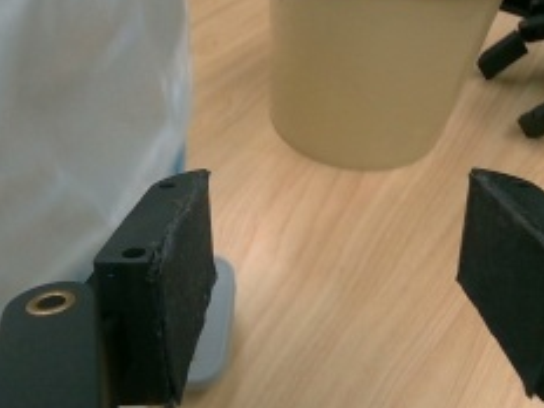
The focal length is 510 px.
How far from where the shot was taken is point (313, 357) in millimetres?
258

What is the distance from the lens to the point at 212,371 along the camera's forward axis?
22.2 centimetres

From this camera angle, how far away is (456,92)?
0.334 metres

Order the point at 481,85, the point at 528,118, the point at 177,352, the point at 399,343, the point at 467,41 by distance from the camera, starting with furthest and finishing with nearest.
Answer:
the point at 481,85 → the point at 528,118 → the point at 467,41 → the point at 399,343 → the point at 177,352

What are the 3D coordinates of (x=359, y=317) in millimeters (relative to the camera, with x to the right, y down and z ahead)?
(49, 62, 274)

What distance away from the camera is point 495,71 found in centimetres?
42.7

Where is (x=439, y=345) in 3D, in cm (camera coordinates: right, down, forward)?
(8.9, 7.5, 26.2)

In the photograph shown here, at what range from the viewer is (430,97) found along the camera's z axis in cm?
32.0

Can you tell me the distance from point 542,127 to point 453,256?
14.1 centimetres

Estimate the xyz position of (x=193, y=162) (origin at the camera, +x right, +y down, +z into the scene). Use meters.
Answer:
(-0.053, -0.028, 0.358)

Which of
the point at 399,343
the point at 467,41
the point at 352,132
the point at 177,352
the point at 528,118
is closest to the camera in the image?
the point at 177,352

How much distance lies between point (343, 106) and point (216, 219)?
10.6 centimetres

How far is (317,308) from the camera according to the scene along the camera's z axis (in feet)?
0.914

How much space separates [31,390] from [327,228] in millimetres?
267

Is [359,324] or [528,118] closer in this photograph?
[359,324]

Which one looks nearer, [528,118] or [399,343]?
[399,343]

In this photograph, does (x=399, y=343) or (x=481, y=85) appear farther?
(x=481, y=85)

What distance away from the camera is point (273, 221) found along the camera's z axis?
0.321m

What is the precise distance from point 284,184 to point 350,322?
11.1cm

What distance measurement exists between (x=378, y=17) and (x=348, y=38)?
0.021 meters

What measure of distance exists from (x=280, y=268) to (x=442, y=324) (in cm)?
9.6

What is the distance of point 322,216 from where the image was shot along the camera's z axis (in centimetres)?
32.5

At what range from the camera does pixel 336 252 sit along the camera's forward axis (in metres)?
0.305
